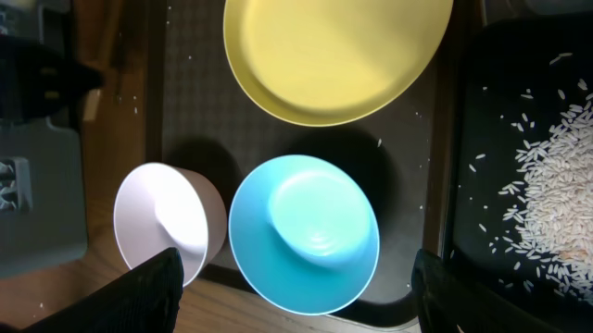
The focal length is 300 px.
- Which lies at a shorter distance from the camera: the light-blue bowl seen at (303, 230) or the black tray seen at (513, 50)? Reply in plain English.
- Going with the black tray.
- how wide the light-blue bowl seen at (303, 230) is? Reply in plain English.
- Approximately 5.0 inches.
